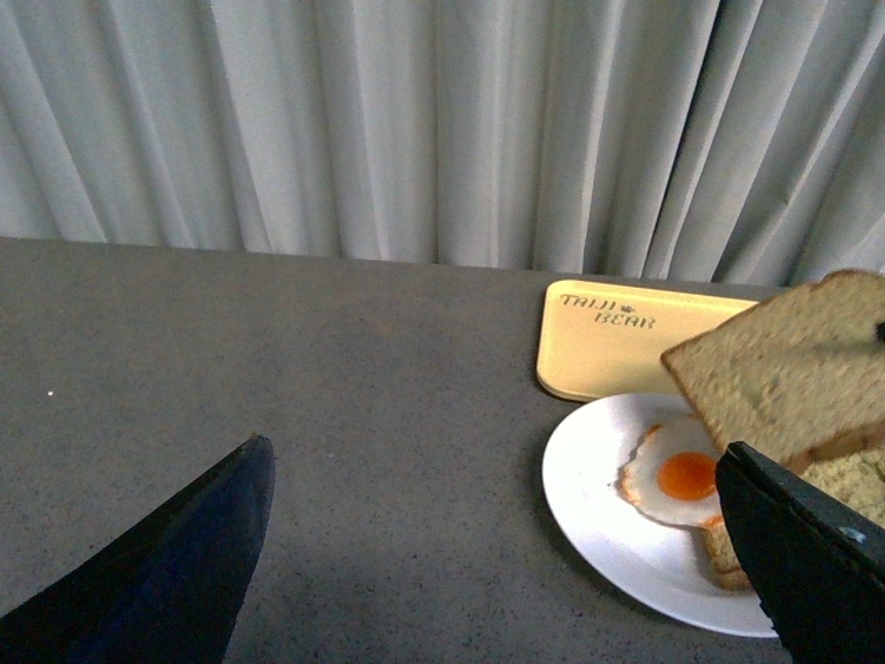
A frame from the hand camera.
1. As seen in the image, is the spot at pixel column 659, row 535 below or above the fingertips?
below
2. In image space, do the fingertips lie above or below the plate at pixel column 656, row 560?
above
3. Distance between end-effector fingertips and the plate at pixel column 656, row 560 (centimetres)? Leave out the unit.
31.0
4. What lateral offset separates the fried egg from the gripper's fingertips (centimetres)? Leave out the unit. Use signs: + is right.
15.2
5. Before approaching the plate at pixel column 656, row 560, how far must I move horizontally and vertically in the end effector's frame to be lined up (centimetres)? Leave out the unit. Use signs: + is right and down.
[13.0, 23.3]
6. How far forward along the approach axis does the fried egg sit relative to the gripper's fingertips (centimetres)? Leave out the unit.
20.9
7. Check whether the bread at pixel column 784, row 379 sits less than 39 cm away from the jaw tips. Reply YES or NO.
YES
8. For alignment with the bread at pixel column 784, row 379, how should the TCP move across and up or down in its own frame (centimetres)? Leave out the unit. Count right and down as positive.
[20.0, 11.8]
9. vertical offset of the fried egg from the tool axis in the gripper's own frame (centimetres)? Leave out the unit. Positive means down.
21.2
